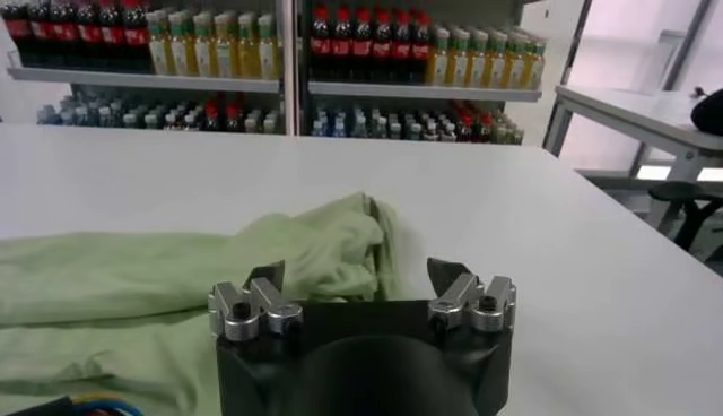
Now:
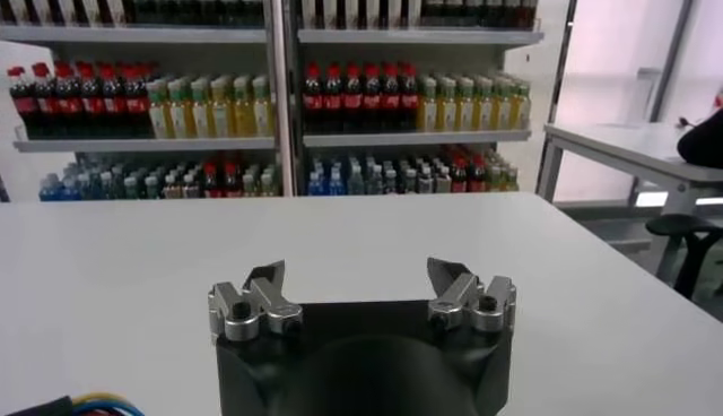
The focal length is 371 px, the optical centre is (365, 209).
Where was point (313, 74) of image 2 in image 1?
[322, 15]
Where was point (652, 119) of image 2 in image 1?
[667, 87]
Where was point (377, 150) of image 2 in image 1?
[383, 103]
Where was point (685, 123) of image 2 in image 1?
[700, 93]
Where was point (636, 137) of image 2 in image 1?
[649, 104]
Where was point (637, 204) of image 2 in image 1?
[638, 176]
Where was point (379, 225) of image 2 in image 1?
[385, 168]
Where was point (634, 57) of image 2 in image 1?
[656, 22]
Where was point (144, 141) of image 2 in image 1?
[143, 76]
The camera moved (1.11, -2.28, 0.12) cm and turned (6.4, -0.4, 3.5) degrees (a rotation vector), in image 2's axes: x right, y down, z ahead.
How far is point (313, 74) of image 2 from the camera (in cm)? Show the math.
In image 1: (322, 15)
Lens distortion: small
With the camera's turn undone = (322, 15) rotated by (-6.4, 0.4, -3.5) degrees = (317, 68)
Shift in y = 68 − 74 = -6 px, too small to triangulate
Depth by eye ≈ 131.9 cm
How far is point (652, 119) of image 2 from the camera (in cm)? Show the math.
In image 1: (667, 87)
Lens distortion: small
With the camera's turn undone = (667, 87) rotated by (-6.4, 0.4, -3.5) degrees = (655, 113)
Shift in y = 113 − 119 = -6 px, too small to triangulate
Depth by eye ≈ 209.1 cm
